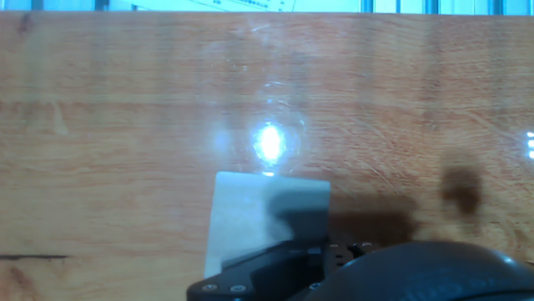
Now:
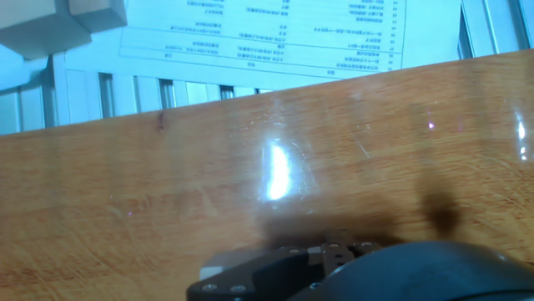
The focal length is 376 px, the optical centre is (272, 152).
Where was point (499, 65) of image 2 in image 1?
[398, 26]
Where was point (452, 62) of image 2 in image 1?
[348, 13]
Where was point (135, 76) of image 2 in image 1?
out of view
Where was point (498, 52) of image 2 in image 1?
[401, 11]
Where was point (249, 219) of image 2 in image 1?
[99, 143]
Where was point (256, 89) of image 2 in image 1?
[134, 6]
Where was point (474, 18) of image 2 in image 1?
out of view
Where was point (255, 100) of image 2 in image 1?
[131, 18]
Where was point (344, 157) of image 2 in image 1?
[212, 96]
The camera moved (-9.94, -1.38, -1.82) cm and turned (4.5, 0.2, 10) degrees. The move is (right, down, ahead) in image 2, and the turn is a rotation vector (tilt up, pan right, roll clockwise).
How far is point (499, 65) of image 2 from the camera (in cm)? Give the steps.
Same point in image 1: (398, 26)
Lens distortion: small
Corrected for the turn = (398, 26) rotated by (-4.5, -0.2, -10) degrees = (373, 39)
Shift in x = 373 − 499 = -126 px
Pixels from centre = 373 − 272 = 101 px
Depth = (focal length × move right − pixels from centre × move ahead) ÷ shift = (376 × (-9.94) − 101 × (-1.82)) ÷ (-126) = (-3737.44 − (-183.82)) ÷ (-126) = -3553.62 ÷ (-126) = 28.2 cm
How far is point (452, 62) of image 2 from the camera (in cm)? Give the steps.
Same point in image 1: (348, 13)
Lens distortion: small
Corrected for the turn = (348, 13) rotated by (-4.5, -0.2, -10) degrees = (323, 35)
Shift in x = 323 − 452 = -129 px
Pixels from centre = 323 − 272 = 51 px
Depth = (focal length × move right − pixels from centre × move ahead) ÷ shift = (376 × (-9.94) − 51 × (-1.82)) ÷ (-129) = (-3737.44 − (-92.82)) ÷ (-129) = -3644.62 ÷ (-129) = 28.3 cm
